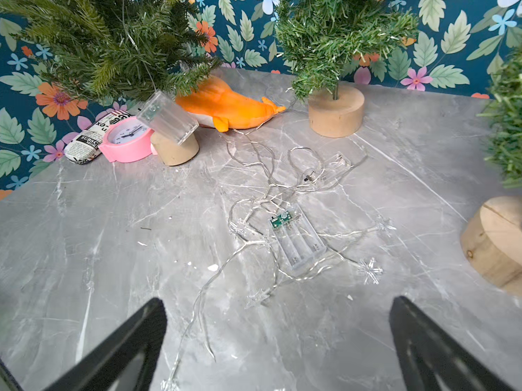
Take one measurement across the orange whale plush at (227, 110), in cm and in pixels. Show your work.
Physical span ≈ 8.0 cm
Opposite edges: (219, 130), (235, 92)
Apparent span = √((235 − 219)² + (130 − 92)²) = 41 px
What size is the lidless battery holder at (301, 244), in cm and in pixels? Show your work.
Physical span ≈ 8.0 cm
Opposite edges: (280, 213), (311, 262)
Apparent span = √((311 − 280)² + (262 − 213)²) = 58 px
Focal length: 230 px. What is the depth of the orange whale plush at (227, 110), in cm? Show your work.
Depth = focal length × physical span / apparent span = 230 × 8.0 / 41 = 44.9 cm
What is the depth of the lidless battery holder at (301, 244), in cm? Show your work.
Depth = focal length × physical span / apparent span = 230 × 8.0 / 58 = 31.7 cm
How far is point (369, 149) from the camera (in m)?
0.43
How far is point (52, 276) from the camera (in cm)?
34.0
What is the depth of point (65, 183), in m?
0.47
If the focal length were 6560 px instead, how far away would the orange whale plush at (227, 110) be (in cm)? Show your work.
Depth = focal length × physical span / apparent span = 6560 × 8.0 / 41 = 1280.0 cm
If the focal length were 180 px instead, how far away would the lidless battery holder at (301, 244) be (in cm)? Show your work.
Depth = focal length × physical span / apparent span = 180 × 8.0 / 58 = 24.8 cm
